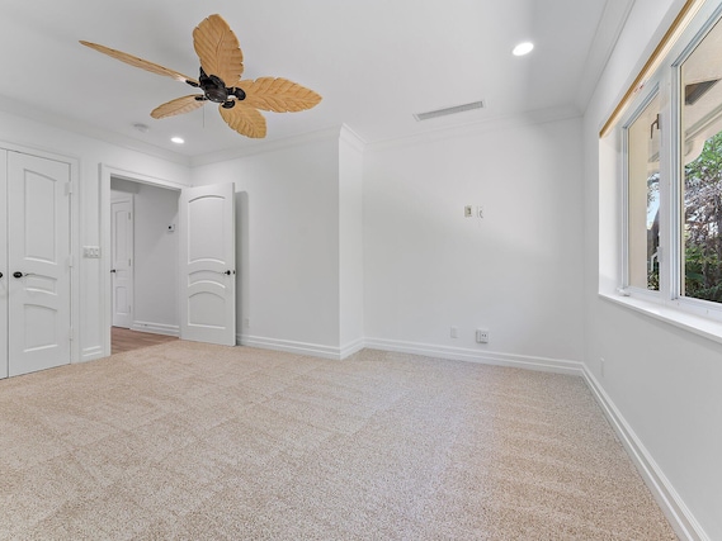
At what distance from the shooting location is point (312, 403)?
2359 millimetres

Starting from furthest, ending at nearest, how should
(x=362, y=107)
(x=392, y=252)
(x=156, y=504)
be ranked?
(x=392, y=252)
(x=362, y=107)
(x=156, y=504)

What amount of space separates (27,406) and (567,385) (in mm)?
4075

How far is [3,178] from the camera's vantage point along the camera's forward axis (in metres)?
2.79

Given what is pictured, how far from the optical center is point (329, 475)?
156cm

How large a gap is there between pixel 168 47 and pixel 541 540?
324 cm

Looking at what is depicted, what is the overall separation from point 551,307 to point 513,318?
34 cm

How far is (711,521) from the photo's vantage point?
1.10 metres

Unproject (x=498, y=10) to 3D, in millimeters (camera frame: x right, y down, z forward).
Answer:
(764, -1456, 1858)

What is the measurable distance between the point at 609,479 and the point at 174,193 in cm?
553

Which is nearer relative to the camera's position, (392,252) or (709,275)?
(709,275)

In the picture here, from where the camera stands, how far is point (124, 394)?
247 centimetres

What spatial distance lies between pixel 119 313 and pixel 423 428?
5.36 m

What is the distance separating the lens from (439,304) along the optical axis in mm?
3505

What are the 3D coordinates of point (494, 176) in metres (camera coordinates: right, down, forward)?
(1.31, -0.92, 3.27)

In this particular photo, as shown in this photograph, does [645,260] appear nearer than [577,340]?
Yes

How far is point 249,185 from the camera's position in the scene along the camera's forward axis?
395 centimetres

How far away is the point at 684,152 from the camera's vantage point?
5.04ft

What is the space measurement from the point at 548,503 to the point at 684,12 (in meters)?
2.05

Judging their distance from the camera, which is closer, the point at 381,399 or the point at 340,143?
the point at 381,399

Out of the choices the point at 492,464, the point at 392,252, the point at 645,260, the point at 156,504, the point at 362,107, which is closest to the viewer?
the point at 156,504

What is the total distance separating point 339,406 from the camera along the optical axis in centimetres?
233

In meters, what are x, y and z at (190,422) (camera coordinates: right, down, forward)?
(-1.08, 0.97, 2.04)
